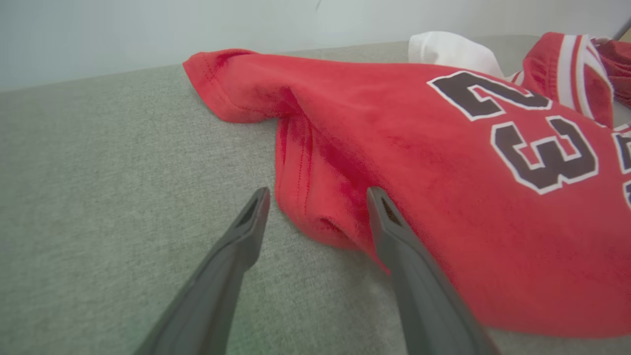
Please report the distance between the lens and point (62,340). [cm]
Around 8 cm.
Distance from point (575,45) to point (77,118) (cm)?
Around 36 cm.
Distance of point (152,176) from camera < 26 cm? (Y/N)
Y.
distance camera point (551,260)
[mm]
Around 105 mm.
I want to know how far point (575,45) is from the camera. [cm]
Around 16 cm.
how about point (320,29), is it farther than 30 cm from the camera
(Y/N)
Y.
